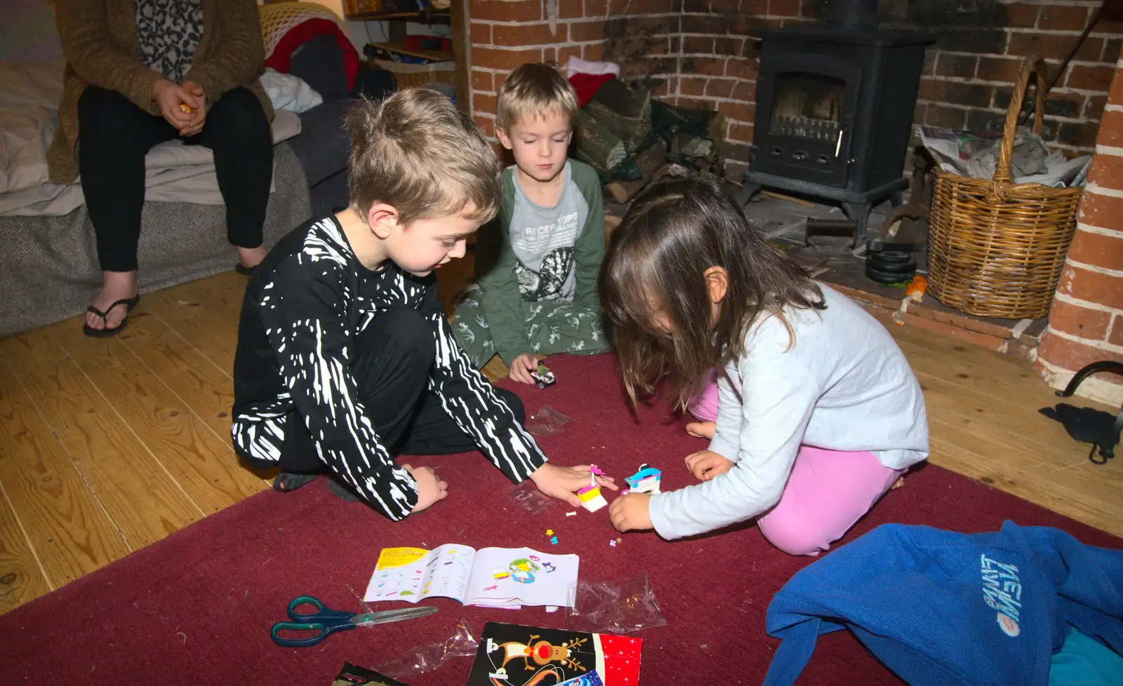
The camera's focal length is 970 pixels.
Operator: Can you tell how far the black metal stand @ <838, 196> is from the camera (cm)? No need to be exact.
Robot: 249 cm
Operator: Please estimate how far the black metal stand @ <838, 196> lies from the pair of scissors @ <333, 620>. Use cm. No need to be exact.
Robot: 175 cm
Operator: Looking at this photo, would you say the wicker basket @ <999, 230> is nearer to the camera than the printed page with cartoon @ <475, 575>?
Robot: No
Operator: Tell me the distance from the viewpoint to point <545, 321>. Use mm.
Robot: 1997 mm
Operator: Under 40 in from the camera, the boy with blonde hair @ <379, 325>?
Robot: No
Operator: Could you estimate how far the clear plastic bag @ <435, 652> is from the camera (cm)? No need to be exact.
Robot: 125 cm
